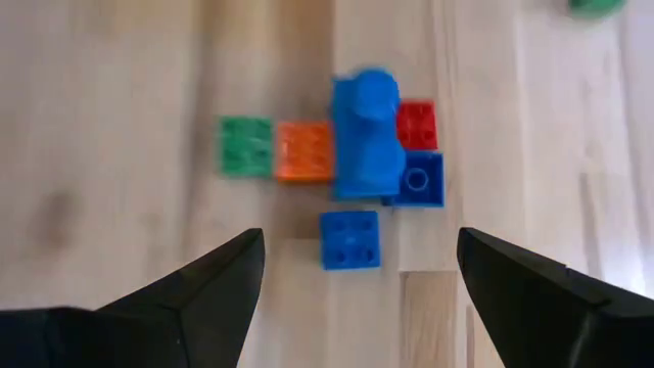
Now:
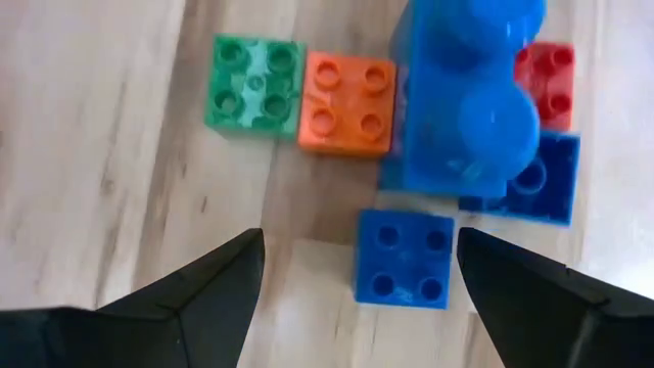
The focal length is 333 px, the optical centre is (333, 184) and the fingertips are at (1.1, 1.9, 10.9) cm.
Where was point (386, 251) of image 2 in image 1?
[338, 236]
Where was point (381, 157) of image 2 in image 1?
[329, 180]
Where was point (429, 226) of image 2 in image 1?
[361, 217]
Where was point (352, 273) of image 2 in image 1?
[320, 253]
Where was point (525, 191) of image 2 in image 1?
[416, 189]
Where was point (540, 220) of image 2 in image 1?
[429, 204]
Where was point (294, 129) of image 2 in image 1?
[274, 169]
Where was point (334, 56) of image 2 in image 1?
[292, 123]
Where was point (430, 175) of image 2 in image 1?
[355, 187]
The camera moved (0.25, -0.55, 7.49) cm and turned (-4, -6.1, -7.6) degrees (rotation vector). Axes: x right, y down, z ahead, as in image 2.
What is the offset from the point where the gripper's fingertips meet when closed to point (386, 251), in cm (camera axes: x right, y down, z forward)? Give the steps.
Match in image 1: (338, 236)
Lens distortion: small
With the camera's turn undone = (338, 236) rotated by (4, 6.1, 7.6) degrees = (368, 215)
Disparity in y = 215 - 251 = -36 px
Pixels from centre = 215 - 184 = 31 px
Depth = (focal length × move down - pixels from centre × move ahead) / disparity = (333 × (-0.55) - 31 × 7.49) / (-36) = (-183.15 - 232.19) / (-36) = -415.34 / (-36) = 11.5 cm
Right of the camera = (x - centre x) × depth / focal length = (386 - 333) × 11.5 / 333 = 1.8 cm
Down from the camera = (y - centre y) × depth / focal length = (251 - 184) × 11.5 / 333 = 2.3 cm
Offset = (right, down, depth) - fingertips = (1.8, 2.3, 11.5) - (1.1, 1.9, 10.9) = (0.7, 0.4, 0.6) cm
If I closed now, would that point be between the fingertips? yes
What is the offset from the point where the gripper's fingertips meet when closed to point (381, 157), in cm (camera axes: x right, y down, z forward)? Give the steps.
Match in image 1: (329, 180)
Lens distortion: small, but the parallax is too slight for a reliable depth
Estimated depth ≈ 12.6 cm
Right of the camera = (x - centre x) × depth / focal length = (381 - 333) × 12.6 / 333 = 1.8 cm
Down from the camera = (y - centre y) × depth / focal length = (157 - 184) × 12.6 / 333 = -1.0 cm
Offset = (right, down, depth) - fingertips = (1.8, -1.0, 12.6) - (1.1, 1.9, 10.9) = (0.7, -2.9, 1.7) cm
If I closed now, would that point be between the fingertips? no
